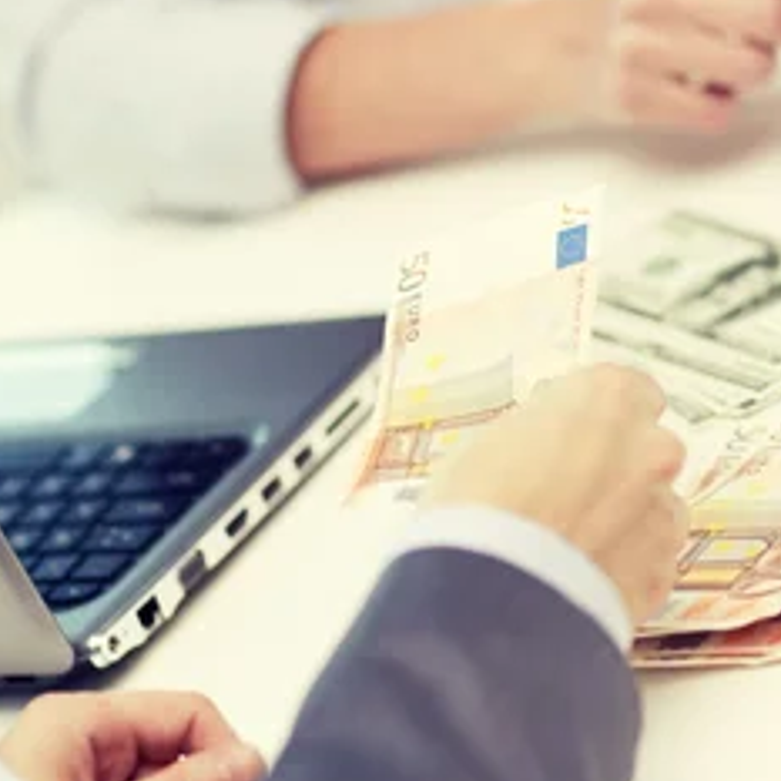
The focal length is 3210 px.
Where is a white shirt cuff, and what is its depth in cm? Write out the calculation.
Location: (524, 558)
Opposite edges: (427, 511), (628, 611)
Span in pixels = √((628 − 427)² + (611 − 511)²) = 225 px
Real span ≈ 6.5 cm
Distance from the camera = focal length × real span ÷ span in pixels = 3210 × 6.5 ÷ 225 = 92.7 cm
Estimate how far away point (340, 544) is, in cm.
111.2
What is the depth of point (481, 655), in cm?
89.3
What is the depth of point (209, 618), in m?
1.10
